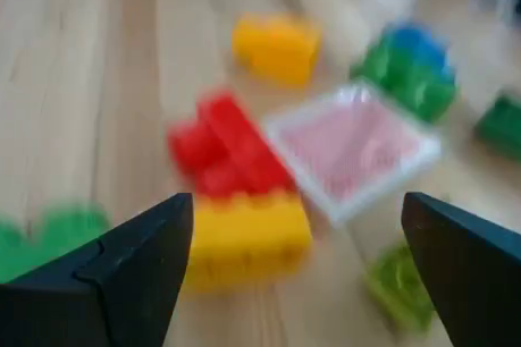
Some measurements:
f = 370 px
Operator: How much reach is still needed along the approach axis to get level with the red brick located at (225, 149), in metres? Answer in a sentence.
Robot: Looking down the gripper's axis, the fingertips are behind the red brick located at (225, 149) by 0.061 m.
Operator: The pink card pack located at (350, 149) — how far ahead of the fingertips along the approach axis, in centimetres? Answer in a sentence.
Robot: The along-axis distance from the fingertips to the pink card pack located at (350, 149) works out to 8.6 cm.
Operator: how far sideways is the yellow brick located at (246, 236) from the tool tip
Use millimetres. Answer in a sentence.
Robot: In the left-right direction, the yellow brick located at (246, 236) is displaced from the claw by 19 mm to the left.
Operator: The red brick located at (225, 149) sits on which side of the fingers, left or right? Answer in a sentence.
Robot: From the hand's current position, the red brick located at (225, 149) is to the left.
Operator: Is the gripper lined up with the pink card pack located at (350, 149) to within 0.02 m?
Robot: nope
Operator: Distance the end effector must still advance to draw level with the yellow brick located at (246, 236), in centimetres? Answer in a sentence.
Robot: The forward offset of the yellow brick located at (246, 236) from the gripper's fingertips along the gripper's axis is 2.3 cm.
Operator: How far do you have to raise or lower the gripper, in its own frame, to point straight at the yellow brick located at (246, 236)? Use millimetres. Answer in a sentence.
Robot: The up/down move of the end effector in its own frame that lines it up with the yellow brick located at (246, 236) is 24 mm down.
